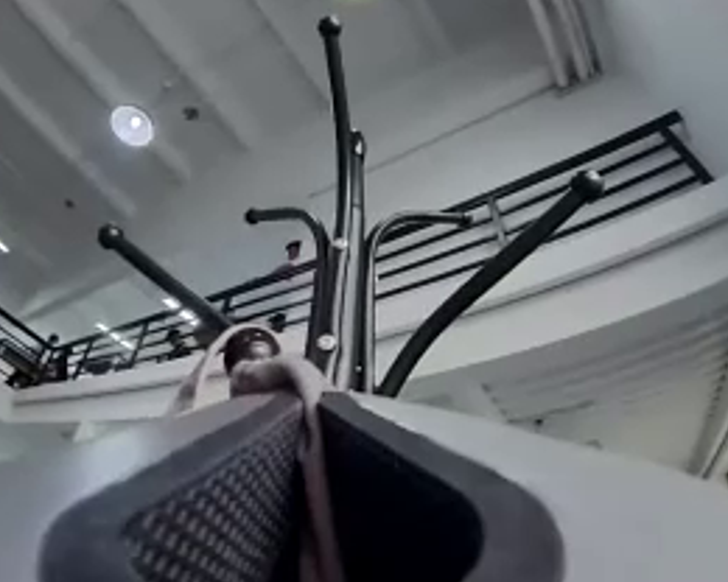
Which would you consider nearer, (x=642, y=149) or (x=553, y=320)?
(x=553, y=320)

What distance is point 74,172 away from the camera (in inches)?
222.52

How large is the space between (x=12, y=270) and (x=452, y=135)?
29.758 ft

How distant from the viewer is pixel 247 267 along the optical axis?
5.17m

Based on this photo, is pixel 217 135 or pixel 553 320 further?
pixel 217 135

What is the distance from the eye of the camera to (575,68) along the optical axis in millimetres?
3192

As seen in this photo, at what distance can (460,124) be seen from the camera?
3.87m

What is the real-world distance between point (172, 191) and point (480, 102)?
16.153 ft

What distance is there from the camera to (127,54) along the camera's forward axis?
14.253 ft

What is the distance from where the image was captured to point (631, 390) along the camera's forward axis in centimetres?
308.3

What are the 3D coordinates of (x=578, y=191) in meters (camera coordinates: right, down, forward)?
(0.139, -0.058, 0.257)

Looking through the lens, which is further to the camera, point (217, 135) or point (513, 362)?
point (217, 135)

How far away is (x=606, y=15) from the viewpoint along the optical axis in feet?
8.77

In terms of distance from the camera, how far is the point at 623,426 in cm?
356.4

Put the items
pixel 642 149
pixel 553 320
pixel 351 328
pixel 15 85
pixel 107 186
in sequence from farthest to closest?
pixel 107 186
pixel 15 85
pixel 642 149
pixel 553 320
pixel 351 328

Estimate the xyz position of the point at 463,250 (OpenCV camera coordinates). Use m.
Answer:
(0.686, -0.266, 2.917)

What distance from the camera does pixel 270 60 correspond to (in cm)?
448.2

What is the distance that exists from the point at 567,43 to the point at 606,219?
1708 mm

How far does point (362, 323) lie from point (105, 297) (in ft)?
26.09

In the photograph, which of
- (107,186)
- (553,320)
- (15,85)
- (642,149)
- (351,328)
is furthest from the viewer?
(107,186)

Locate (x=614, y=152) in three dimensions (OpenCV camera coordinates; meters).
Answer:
(1.756, -0.872, 2.645)

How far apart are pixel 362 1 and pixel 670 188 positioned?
3.42 meters

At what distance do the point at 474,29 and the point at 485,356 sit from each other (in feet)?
11.30
